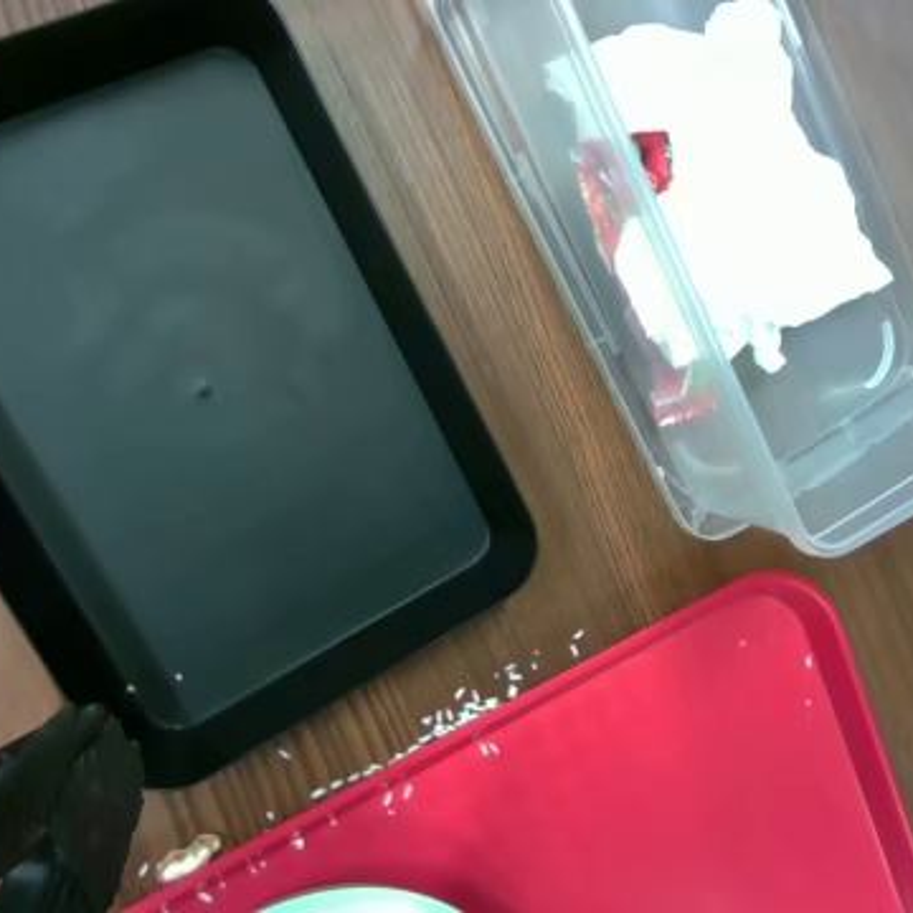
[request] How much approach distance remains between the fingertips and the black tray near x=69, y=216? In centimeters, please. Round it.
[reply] 27 cm
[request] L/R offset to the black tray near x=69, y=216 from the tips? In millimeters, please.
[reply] left 185 mm
